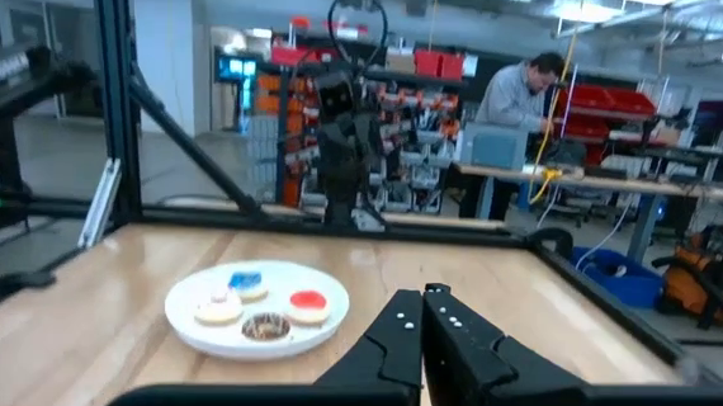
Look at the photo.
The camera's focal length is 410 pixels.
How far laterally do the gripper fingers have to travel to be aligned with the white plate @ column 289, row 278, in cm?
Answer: Close to 12.5cm left.
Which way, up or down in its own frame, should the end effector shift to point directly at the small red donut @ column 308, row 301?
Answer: Move the gripper down.
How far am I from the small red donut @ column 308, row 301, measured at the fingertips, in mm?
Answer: About 360mm.
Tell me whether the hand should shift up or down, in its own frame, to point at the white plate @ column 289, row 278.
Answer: It's down.
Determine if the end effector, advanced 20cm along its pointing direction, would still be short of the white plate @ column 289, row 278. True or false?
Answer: True
